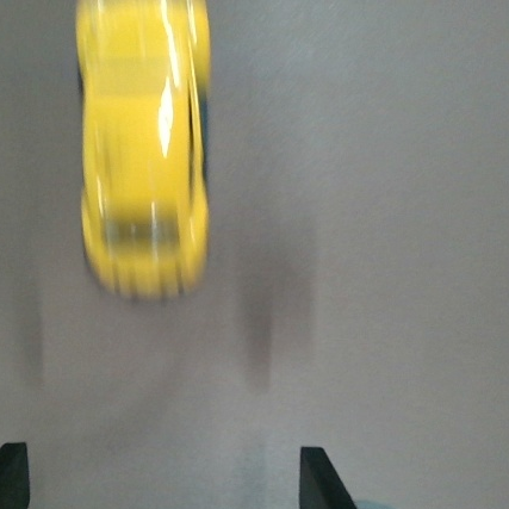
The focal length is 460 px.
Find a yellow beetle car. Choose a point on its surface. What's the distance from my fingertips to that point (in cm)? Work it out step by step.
Where the fingertips would meet: pixel (168, 455), depth ≈ 16.4 cm
Yellow beetle car: pixel (143, 54), depth ≈ 13.7 cm
Ahead = object depth − fingertip depth = 13.7 − 16.4 = -2.7 cm
Right of the fingertips ≈ -0.6 cm
Down from the fingertips ≈ -13.0 cm
Straight-line distance = √(ahead² + right² + down²) = √((-2.7)² + (-0.6)² + (-13.0)²) = 13.3 cm
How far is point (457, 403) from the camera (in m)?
0.191
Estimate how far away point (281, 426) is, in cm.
19.2
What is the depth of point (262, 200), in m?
0.185
